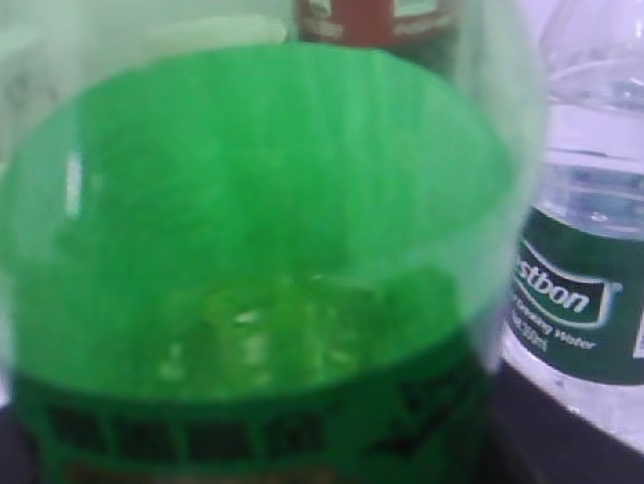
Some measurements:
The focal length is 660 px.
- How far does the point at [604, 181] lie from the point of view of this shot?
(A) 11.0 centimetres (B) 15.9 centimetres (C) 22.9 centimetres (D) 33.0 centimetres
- (B) 15.9 centimetres
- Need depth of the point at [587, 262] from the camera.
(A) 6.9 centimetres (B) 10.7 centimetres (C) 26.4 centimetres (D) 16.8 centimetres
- (D) 16.8 centimetres
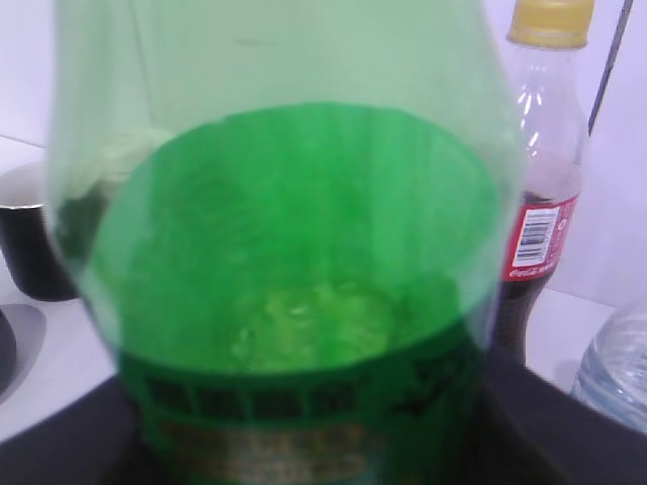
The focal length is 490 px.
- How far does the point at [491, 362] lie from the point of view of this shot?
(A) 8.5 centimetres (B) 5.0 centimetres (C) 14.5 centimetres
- (A) 8.5 centimetres
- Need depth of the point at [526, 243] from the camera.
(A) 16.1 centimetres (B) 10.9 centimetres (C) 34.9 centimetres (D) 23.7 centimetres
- (D) 23.7 centimetres
